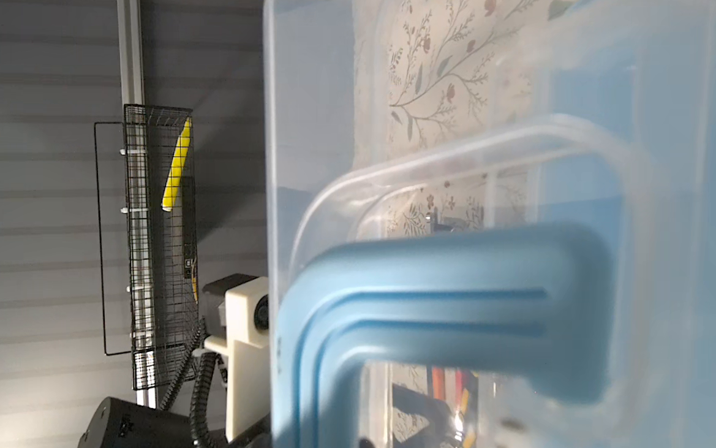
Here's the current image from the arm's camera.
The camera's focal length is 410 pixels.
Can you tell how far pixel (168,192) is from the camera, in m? 0.533
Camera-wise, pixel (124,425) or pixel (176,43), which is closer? pixel (124,425)
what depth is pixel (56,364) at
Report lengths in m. 0.642
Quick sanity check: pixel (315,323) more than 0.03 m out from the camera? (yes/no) yes
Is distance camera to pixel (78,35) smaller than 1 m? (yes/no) yes
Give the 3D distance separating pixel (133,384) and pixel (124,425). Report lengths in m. 0.477
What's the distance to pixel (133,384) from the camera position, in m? 0.640
